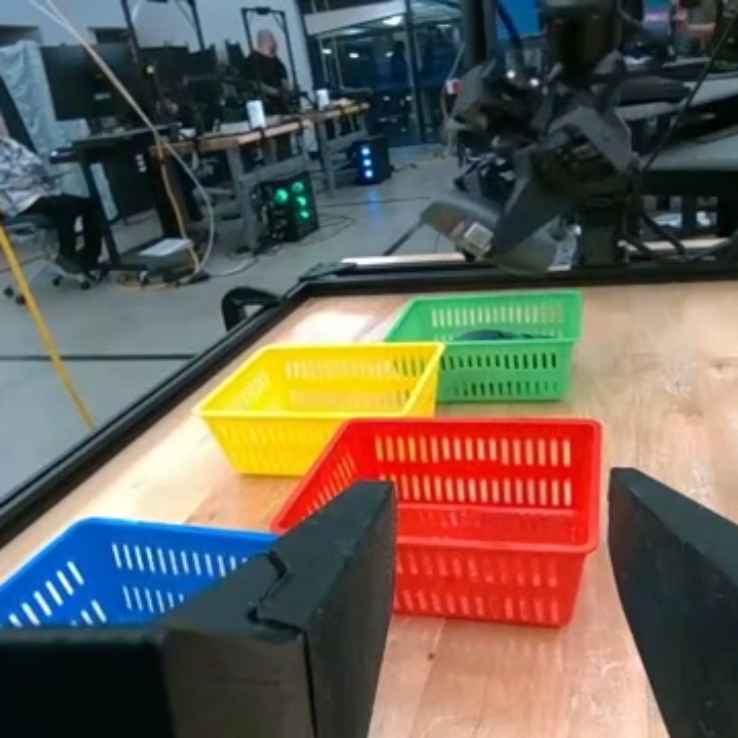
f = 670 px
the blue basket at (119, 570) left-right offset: left by 17 cm
